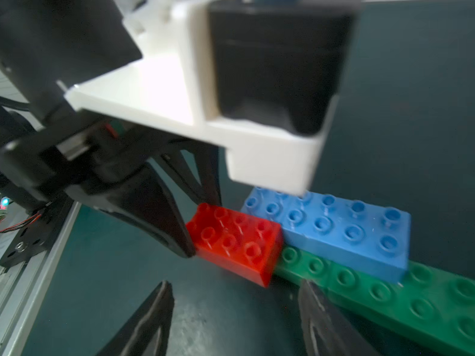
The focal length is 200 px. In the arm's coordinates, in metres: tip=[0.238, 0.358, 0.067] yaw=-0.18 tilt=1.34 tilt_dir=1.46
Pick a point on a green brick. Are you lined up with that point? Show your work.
Green brick: pixel (434, 308)
Where the gripper would land, going straight down: (260, 335)
Offset right in the image ≈ 0.091 m
Offset up in the image ≈ -0.001 m
Image right, in the arm's axes = (cos(yaw), sin(yaw)) = (cos(-0.18), sin(-0.18)) = (0.984, -0.179)
Image up, in the arm's axes = (-sin(yaw), cos(yaw)) = (0.179, 0.984)
Move = offset right * image right + offset up * image up = 0.091 * (0.984, -0.179) + (-0.001) * (0.179, 0.984) = (0.089, -0.017) m
Goal = tip + move = (0.238, 0.358) + (0.089, -0.017) = (0.327, 0.341) m
Length of the move = sqrt(0.089^2 + (-0.017)^2) = 0.091 m
Lined up (within 0.02 m)? 0.091 >= 0.02, so no
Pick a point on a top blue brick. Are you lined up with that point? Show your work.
Top blue brick: pixel (355, 233)
Where the gripper would land, going straight down: (260, 335)
Offset right in the image ≈ 0.067 m
Offset up in the image ≈ 0.032 m
Image right, in the arm's axes = (cos(yaw), sin(yaw)) = (cos(-0.18), sin(-0.18)) = (0.984, -0.179)
Image up, in the arm's axes = (-sin(yaw), cos(yaw)) = (0.179, 0.984)
Move = offset right * image right + offset up * image up = 0.067 * (0.984, -0.179) + 0.032 * (0.179, 0.984) = (0.072, 0.019) m
Goal = tip + move = (0.238, 0.358) + (0.072, 0.019) = (0.310, 0.377) m
Length of the move = sqrt(0.072^2 + 0.019^2) = 0.074 m
Lined up (within 0.02 m)? 0.074 >= 0.02, so no
